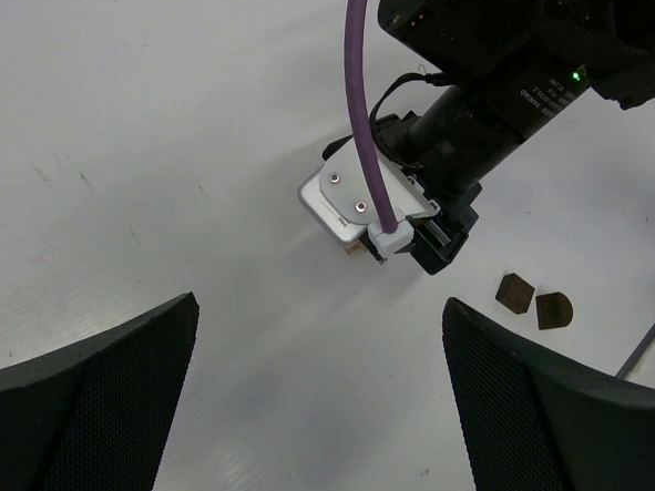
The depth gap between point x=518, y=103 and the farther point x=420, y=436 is 14 cm.
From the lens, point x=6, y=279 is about 30 cm away.
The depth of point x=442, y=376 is 39 cm.
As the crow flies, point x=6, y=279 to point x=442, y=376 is 35 cm.
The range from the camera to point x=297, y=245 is 38 cm.
